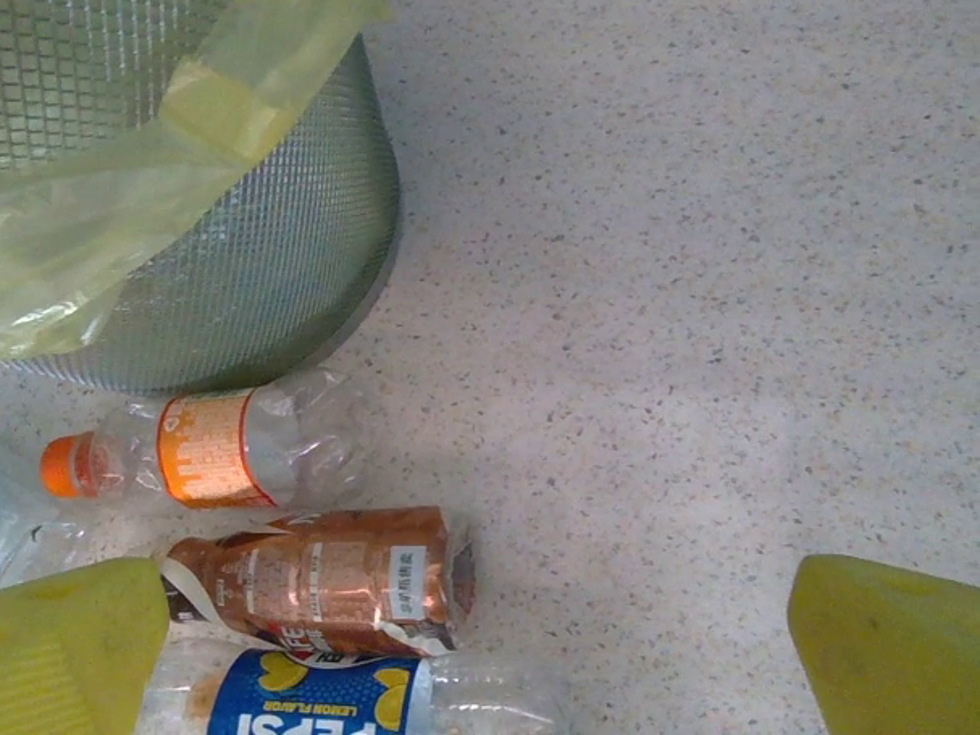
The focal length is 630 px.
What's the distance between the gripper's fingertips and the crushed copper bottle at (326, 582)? around 17.2 centimeters
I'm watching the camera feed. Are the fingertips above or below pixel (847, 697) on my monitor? above
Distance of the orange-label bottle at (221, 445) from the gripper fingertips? around 20.3 centimeters
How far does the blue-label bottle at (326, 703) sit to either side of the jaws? 5.4 centimeters left
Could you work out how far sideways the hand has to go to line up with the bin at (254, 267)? 7.7 centimeters left
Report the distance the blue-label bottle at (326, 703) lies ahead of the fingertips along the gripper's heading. around 8.6 centimeters
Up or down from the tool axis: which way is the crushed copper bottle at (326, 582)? down
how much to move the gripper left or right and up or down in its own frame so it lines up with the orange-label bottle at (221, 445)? 10.5 centimeters left, 8.0 centimeters down
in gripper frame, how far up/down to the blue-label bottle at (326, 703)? 15.2 centimeters down
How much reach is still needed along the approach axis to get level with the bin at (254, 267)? around 14.7 centimeters
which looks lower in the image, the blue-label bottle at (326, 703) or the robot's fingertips the blue-label bottle at (326, 703)
